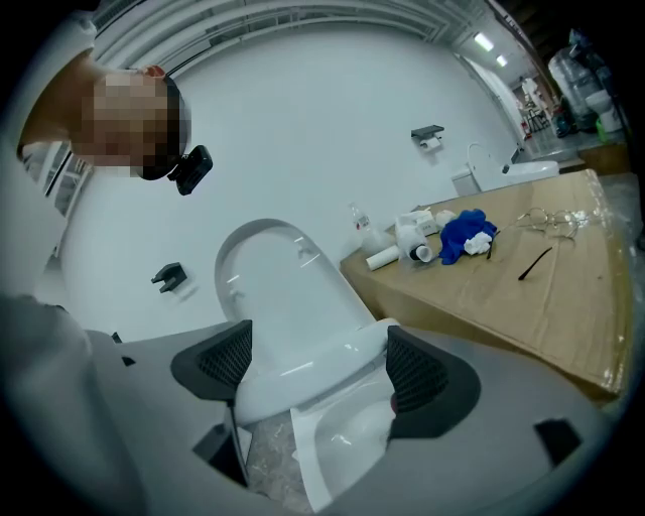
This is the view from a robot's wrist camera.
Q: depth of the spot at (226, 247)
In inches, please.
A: 17.3 inches
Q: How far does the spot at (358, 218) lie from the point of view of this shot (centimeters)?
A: 60.2 centimeters
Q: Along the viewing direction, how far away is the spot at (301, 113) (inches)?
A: 25.6 inches
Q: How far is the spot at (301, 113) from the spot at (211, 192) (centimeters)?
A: 64.0 centimeters
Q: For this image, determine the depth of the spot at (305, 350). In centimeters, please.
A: 44.0 centimeters
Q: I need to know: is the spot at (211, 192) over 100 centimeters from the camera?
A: No
